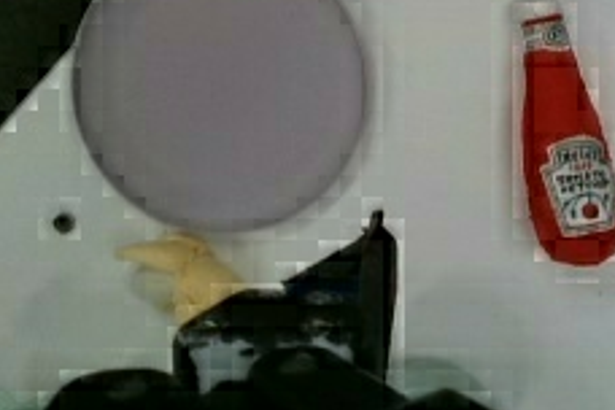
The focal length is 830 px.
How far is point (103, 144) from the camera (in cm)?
63.2
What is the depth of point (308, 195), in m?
0.63
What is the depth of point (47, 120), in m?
0.64
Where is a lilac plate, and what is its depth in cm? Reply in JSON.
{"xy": [219, 60], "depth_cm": 63.1}
